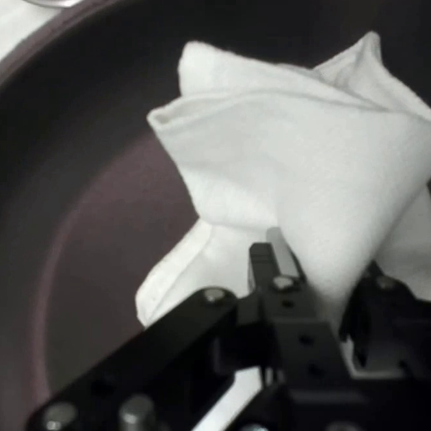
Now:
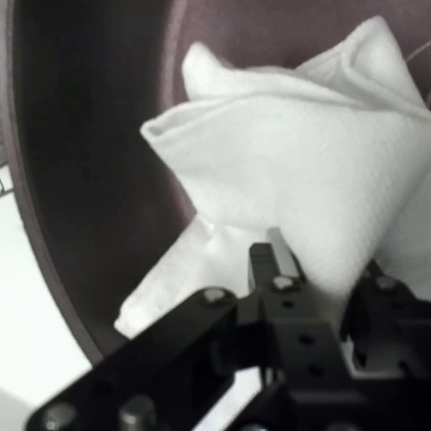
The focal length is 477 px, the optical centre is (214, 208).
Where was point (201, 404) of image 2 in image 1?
on the gripper
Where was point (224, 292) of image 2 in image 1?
on the gripper
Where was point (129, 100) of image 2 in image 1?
[13, 272]
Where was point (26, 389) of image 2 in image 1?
out of view
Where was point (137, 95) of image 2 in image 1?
[22, 269]
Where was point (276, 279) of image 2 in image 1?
on the gripper
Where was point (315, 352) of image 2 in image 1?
on the gripper
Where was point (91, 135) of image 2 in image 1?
out of view
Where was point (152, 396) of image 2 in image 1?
on the gripper
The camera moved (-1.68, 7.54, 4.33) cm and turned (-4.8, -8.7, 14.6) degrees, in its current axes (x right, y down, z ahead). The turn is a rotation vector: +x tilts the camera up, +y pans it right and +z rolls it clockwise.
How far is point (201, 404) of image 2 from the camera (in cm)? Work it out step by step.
Match in image 1: it moves with the camera, so can't triangulate
Depth by eye ≈ 11.7 cm
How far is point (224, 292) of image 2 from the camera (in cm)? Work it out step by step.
Match in image 1: it moves with the camera, so can't triangulate
Depth by eye ≈ 12.3 cm
